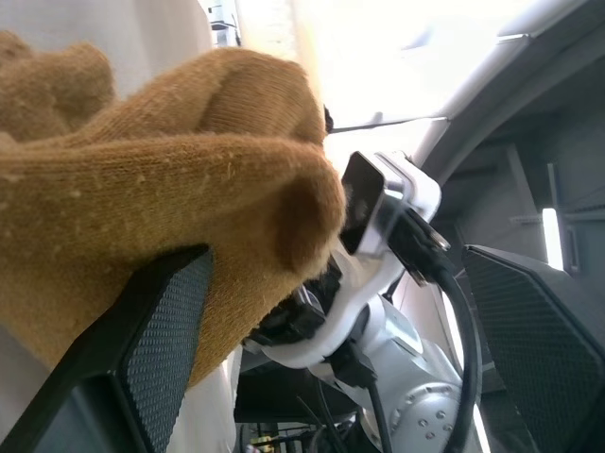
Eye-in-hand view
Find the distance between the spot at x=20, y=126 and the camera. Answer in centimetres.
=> About 8.6cm.
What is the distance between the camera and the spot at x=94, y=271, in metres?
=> Roughly 0.077m from the viewpoint.
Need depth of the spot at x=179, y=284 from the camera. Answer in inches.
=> It's roughly 3.0in from the lens.
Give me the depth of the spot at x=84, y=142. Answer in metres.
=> Depth: 0.075m.
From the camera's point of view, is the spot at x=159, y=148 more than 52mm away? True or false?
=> True
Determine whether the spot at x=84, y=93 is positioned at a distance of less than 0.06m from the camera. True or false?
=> False
